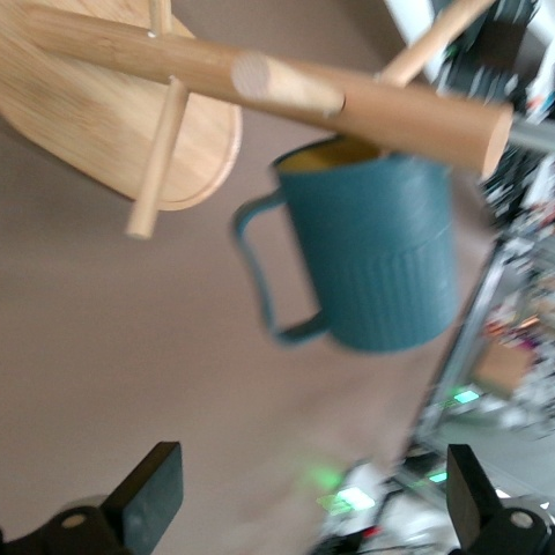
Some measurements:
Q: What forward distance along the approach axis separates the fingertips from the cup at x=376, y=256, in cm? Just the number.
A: 3.9
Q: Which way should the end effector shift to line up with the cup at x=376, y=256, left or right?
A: right
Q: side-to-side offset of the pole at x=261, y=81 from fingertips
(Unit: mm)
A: 17 left
